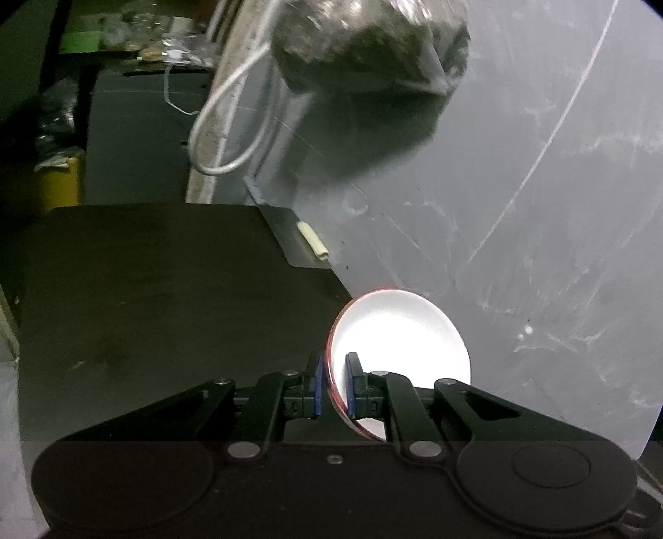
Prompt: When you look at this picture and think about how far things are from the camera, which would you say is nearer, the spot at x=192, y=269 or the spot at x=501, y=107? Use a full sentence.
Response: Comparing how far the spot at x=192, y=269 and the spot at x=501, y=107 are from the camera, the nearer is the spot at x=501, y=107.

Prompt: Along the viewing direction, how far away is the spot at x=562, y=468 in centimetres? Use a full sentence.
Response: Looking through the camera, the spot at x=562, y=468 is about 4.2 cm away.

Prompt: Which is more close to camera, the spot at x=419, y=111 or the spot at x=556, y=114? Use a full sentence.
Response: Between the spot at x=556, y=114 and the spot at x=419, y=111, the nearer to the camera turns out to be the spot at x=556, y=114.

